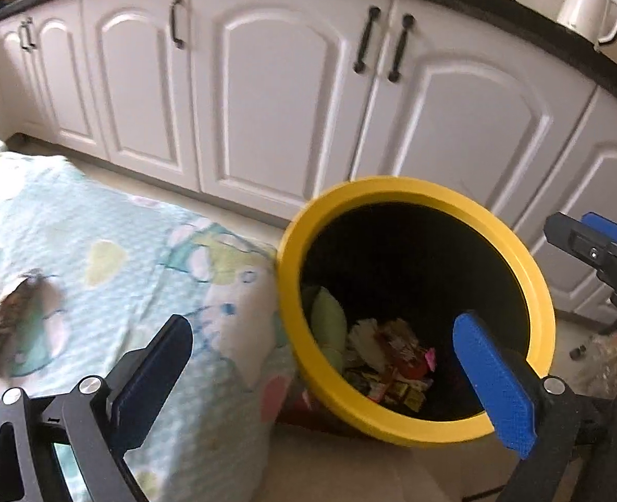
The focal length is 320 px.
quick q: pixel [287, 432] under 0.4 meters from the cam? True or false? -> True.
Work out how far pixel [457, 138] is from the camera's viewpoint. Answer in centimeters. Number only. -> 52.4
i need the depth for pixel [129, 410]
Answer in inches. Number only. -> 2.6
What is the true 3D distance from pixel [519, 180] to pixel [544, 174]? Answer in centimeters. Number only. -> 5.7
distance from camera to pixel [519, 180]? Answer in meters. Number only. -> 0.533
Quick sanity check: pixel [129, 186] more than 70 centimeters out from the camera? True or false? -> True.
